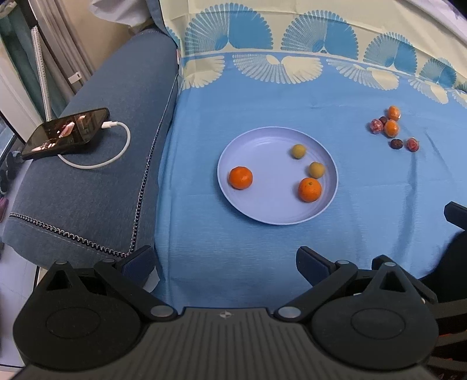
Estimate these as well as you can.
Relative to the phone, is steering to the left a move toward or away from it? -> toward
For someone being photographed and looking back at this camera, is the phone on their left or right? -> right
